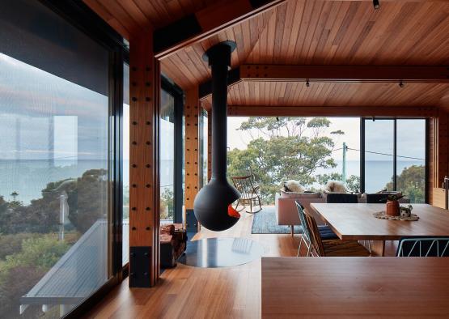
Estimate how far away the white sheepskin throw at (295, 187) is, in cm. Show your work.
Edges: (283, 186), (304, 188)
Physical size: about 39.6 cm
Size in pixels = sqrt((304 - 283)^2 + (188 - 186)^2) = 21 px
Focal length: about 290 px
Depth = focal length * physical size / size in pixels = 290 * 39.6 / 21 = 546.9 cm
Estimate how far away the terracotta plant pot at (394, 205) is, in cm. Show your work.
Edges: (394, 194), (392, 216)
Physical size: about 22.3 cm
Size in pixels = sqrt((394 - 392)^2 + (216 - 194)^2) = 22 px
Depth = focal length * physical size / size in pixels = 290 * 22.3 / 22 = 294.0 cm
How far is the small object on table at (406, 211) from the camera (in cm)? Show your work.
Edges: (408, 204), (408, 217)
Physical size: about 12.6 cm
Size in pixels = 217 - 204 = 13 px
Depth = focal length * physical size / size in pixels = 290 * 12.6 / 13 = 281.1 cm
